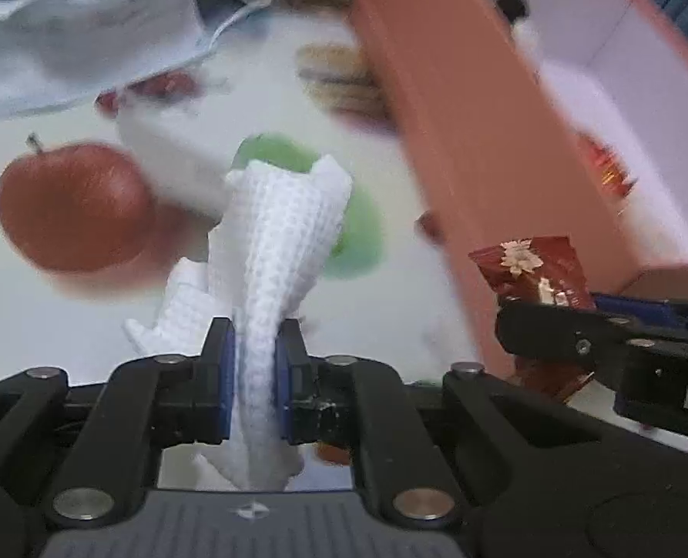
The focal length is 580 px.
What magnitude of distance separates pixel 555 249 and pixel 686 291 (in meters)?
0.12

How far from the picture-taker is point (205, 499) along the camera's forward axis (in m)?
0.06

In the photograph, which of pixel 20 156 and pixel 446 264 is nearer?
pixel 20 156

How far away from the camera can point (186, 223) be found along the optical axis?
294 millimetres

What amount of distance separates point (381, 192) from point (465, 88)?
0.08 metres

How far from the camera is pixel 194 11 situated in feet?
1.16

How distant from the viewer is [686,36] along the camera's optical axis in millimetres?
1897

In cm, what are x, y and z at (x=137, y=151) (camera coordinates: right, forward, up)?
(-11.6, 30.6, 7.1)

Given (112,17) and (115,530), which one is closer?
(115,530)

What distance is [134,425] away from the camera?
0.08 metres

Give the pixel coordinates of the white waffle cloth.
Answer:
(284, 232)

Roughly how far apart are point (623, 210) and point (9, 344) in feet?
1.54

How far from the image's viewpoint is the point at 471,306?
33.1cm

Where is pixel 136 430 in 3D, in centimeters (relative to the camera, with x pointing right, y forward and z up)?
(-2.8, 7.6, -2.2)

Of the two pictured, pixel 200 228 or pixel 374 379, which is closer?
pixel 374 379

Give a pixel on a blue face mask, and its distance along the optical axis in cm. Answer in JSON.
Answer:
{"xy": [80, 47], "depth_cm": 29.8}

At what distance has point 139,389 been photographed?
0.09 metres

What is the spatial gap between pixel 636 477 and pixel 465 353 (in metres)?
0.26

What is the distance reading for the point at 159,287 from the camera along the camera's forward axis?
10.58 inches
